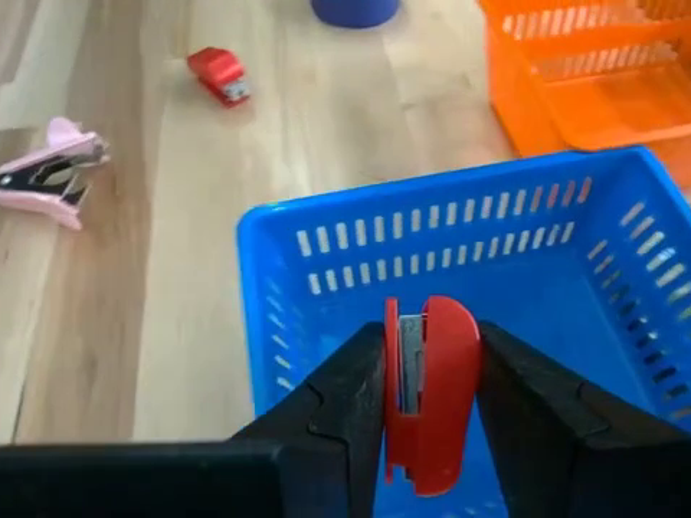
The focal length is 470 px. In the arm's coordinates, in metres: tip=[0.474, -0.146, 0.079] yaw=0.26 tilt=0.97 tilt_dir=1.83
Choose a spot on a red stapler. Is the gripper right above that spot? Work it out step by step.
Red stapler: pixel (428, 377)
Where the gripper would land: (434, 338)
Gap right in the picture: about -0.004 m
Gap up in the picture: about -0.014 m
Picture right, in the arm's axes = (cos(yaw), sin(yaw)) = (cos(0.26), sin(0.26)) = (0.966, 0.257)
Picture up, in the arm's axes = (-sin(yaw), cos(yaw)) = (-0.257, 0.966)
Move = gap right * picture right + gap up * picture up = -0.004 * (0.966, 0.257) + (-0.014) * (-0.257, 0.966) = (0.000, -0.015) m
Target = tip + move = (0.474, -0.146) + (0.000, -0.015) = (0.474, -0.161) m
Length of the move = sqrt(0.000^2 + (-0.015)^2) = 0.015 m
Lined up (within 0.02 m)? 0.015 < 0.02, so yes
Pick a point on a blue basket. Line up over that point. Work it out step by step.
Blue basket: pixel (526, 232)
Where the gripper would land: (434, 338)
Gap right in the picture: about 0.047 m
Gap up in the picture: about 0.074 m
Picture right, in the arm's axes = (cos(yaw), sin(yaw)) = (cos(0.26), sin(0.26)) = (0.966, 0.257)
Picture up, in the arm's axes = (-sin(yaw), cos(yaw)) = (-0.257, 0.966)
Move = gap right * picture right + gap up * picture up = 0.047 * (0.966, 0.257) + 0.074 * (-0.257, 0.966) = (0.026, 0.084) m
Target = tip + move = (0.474, -0.146) + (0.026, 0.084) = (0.500, -0.062) m
Length of the move = sqrt(0.026^2 + 0.084^2) = 0.088 m
Lined up already (within 0.02 m)? 0.088 >= 0.02, so no
